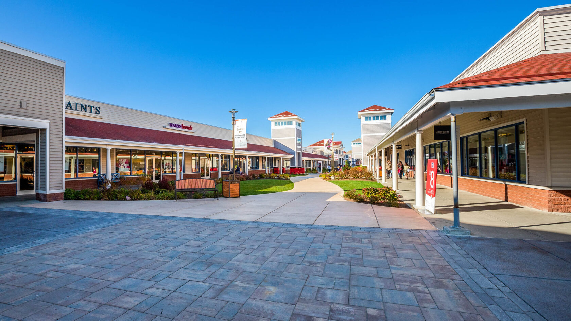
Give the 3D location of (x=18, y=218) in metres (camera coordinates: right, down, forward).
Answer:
(-8.01, 1.73, 7.91)

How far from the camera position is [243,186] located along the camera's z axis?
18.9 metres

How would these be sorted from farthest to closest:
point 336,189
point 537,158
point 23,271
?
point 336,189
point 537,158
point 23,271

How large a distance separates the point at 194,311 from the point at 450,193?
43.7 feet

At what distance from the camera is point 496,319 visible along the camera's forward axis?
2748mm

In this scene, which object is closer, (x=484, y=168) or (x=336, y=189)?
(x=484, y=168)

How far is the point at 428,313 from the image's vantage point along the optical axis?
288 cm

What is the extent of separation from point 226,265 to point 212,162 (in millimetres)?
24336

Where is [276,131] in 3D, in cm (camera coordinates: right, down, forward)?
(-165, -511, 4669)

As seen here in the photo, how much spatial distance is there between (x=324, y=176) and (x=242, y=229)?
2227cm

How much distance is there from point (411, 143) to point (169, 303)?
24167mm

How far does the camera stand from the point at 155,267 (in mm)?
4258

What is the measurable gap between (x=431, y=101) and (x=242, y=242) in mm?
5338

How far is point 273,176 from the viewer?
30.3 m

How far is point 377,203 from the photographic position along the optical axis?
10.4 meters

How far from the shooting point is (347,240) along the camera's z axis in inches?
218

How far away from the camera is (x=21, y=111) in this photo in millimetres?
10680

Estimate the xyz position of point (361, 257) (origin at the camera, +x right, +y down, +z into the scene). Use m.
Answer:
(1.31, 1.68, 4.57)

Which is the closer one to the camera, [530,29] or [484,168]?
[530,29]

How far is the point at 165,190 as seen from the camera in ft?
47.3

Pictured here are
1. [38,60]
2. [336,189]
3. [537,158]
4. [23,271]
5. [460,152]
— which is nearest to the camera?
[23,271]

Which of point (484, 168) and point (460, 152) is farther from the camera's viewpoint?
point (460, 152)

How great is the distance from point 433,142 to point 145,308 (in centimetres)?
1765
